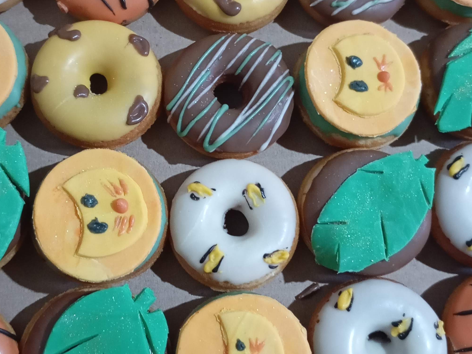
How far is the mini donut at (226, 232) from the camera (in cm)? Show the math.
Edge pixels: (234, 158), (234, 290)
True span ≈ 5.5 cm
Apparent span = 290 - 158 = 132 px
Focal length ≈ 780 px
Depth = focal length · true span / apparent span = 780 · 5.5 / 132 = 32.5 cm
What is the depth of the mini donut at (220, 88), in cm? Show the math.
Edge pixels: (164, 95), (293, 95)
True span ≈ 6.0 cm
Apparent span = 293 - 164 = 129 px
Depth = focal length · true span / apparent span = 780 · 6.0 / 129 = 36.3 cm
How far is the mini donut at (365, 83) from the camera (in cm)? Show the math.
Edge pixels: (357, 20), (357, 146)
True span ≈ 5.8 cm
Apparent span = 146 - 20 = 126 px
Depth = focal length · true span / apparent span = 780 · 5.8 / 126 = 35.9 cm
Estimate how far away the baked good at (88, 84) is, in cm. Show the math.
Edge pixels: (30, 84), (161, 84)
True span ≈ 6.0 cm
Apparent span = 161 - 30 = 131 px
Depth = focal length · true span / apparent span = 780 · 6.0 / 131 = 35.7 cm
